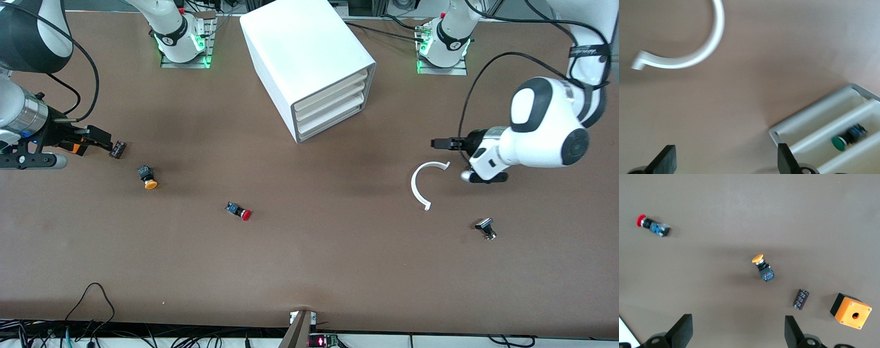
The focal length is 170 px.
Centering the tool tip on the green button at (840, 142) calls for a sideways translation of 267 mm right.
To be level with the green button at (840, 142), the gripper must still advance 260 mm.
